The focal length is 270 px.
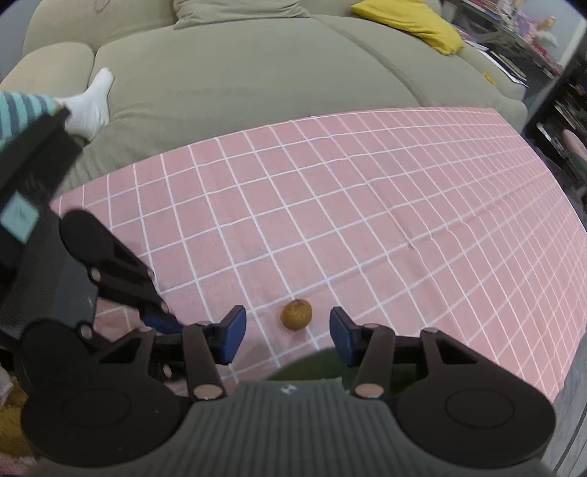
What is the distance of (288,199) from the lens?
0.30 meters

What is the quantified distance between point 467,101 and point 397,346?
840 millimetres

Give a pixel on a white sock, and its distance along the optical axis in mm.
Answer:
(91, 106), 343 mm

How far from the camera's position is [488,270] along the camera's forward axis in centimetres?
30.2

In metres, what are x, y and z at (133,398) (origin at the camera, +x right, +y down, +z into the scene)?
(-0.034, 0.032, 0.046)

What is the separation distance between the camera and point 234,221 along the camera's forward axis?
0.924ft

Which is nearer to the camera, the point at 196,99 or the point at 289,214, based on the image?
the point at 289,214

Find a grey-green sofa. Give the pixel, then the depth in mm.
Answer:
[239, 73], 425 mm

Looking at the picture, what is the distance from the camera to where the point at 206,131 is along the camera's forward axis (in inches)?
14.20

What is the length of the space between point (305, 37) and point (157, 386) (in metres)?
0.76

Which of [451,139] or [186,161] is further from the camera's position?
[451,139]

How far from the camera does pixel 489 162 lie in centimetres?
43.2

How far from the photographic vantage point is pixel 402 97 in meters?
0.52

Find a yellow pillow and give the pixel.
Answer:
(414, 26)

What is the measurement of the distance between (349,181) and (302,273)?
0.458 ft

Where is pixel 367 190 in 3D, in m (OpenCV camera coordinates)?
(0.096, -0.072, 0.329)

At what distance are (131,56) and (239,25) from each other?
11.51 inches

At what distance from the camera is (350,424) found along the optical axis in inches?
1.67

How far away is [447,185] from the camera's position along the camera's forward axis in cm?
36.6

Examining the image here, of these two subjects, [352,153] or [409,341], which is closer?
[409,341]
